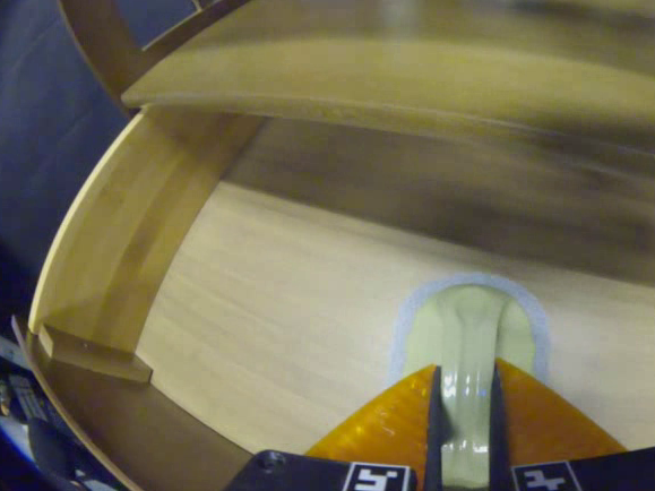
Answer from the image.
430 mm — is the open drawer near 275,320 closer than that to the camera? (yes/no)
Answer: Yes.
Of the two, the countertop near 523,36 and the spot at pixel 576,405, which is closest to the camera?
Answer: countertop near 523,36
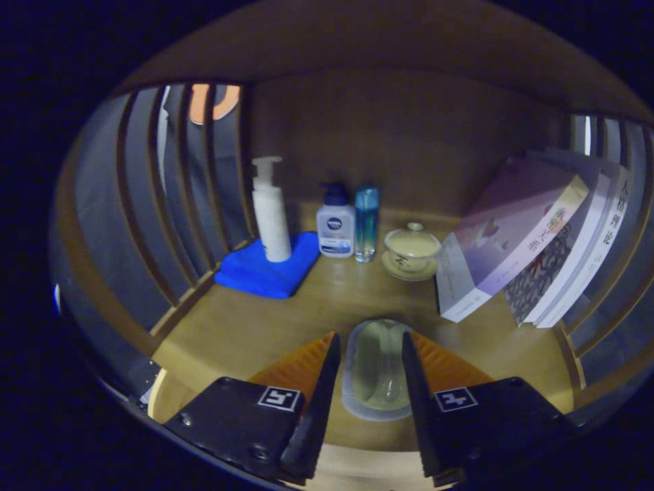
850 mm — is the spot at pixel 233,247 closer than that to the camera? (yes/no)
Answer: Yes.
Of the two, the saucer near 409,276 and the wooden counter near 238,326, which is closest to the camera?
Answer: wooden counter
